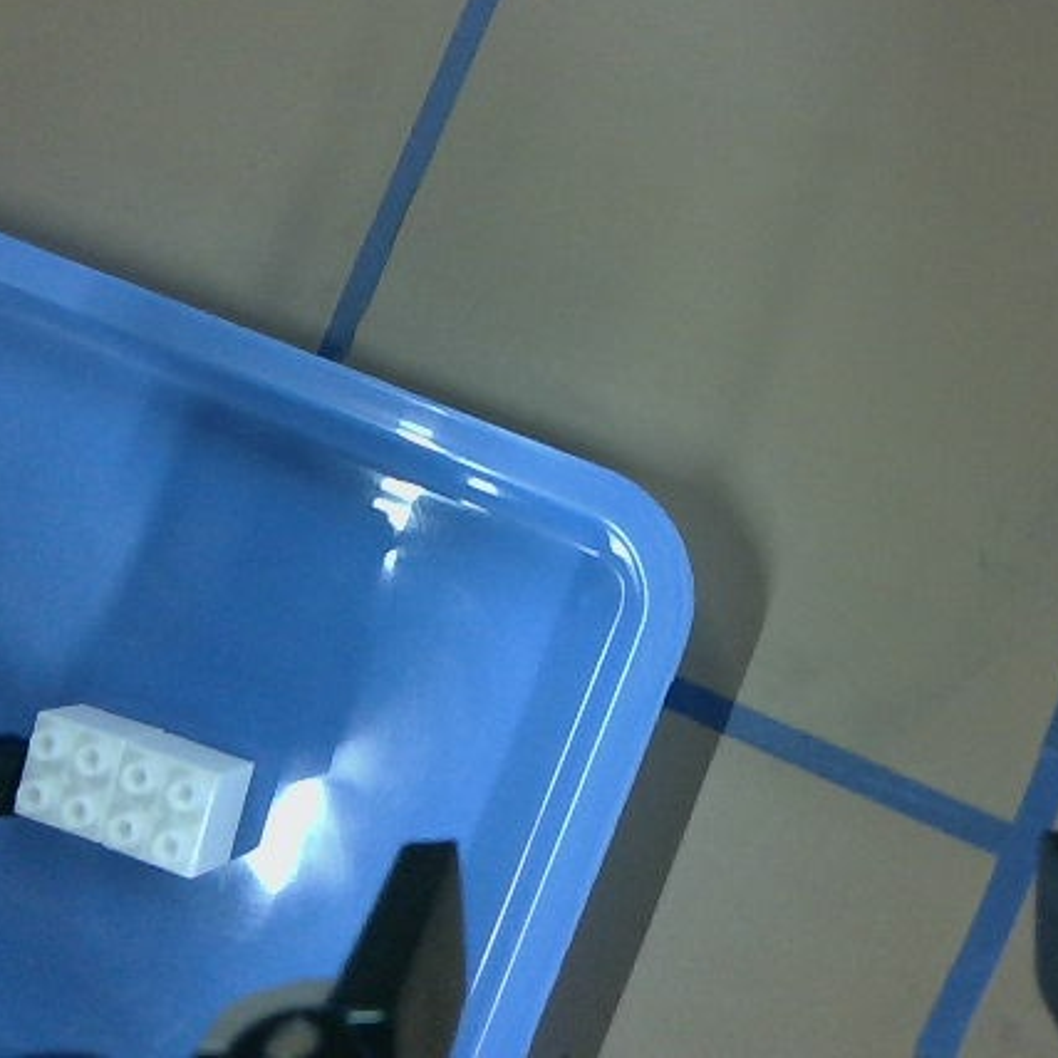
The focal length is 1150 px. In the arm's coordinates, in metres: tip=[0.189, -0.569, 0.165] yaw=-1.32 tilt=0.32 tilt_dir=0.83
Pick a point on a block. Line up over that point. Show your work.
Block: pixel (154, 796)
Spot straight below the gripper: (819, 765)
Gap right in the image: about -0.195 m
Gap up in the image: about -0.006 m
Image right, in the arm's axes = (cos(yaw), sin(yaw)) = (cos(-1.32), sin(-1.32)) = (0.248, -0.969)
Image up, in the arm's axes = (-sin(yaw), cos(yaw)) = (0.969, 0.248)
Move = gap right * image right + gap up * image up = -0.195 * (0.248, -0.969) + (-0.006) * (0.969, 0.248) = (-0.054, 0.187) m
Target = tip + move = (0.189, -0.569) + (-0.054, 0.187) = (0.135, -0.382) m
Distance to move = sqrt((-0.054)^2 + 0.187^2) = 0.195 m
Already lined up (within 0.02 m)? 0.195 >= 0.02, so no
